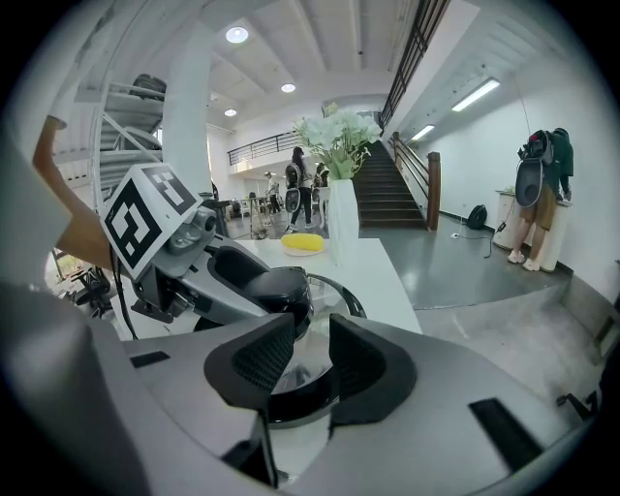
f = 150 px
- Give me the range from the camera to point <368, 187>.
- Roughly 317.5 cm
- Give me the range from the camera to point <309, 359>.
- Roughly 15.5 cm
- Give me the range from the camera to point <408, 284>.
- Roughly 108.5 cm
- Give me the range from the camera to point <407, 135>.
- Roughly 346.5 cm
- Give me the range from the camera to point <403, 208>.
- Roughly 254.7 cm
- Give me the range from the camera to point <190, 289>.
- Roughly 9.7 cm
